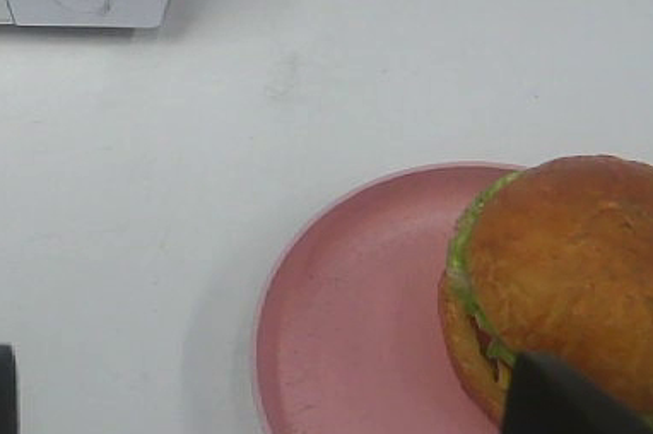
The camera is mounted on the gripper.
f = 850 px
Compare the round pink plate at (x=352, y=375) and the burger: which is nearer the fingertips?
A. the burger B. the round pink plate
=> A
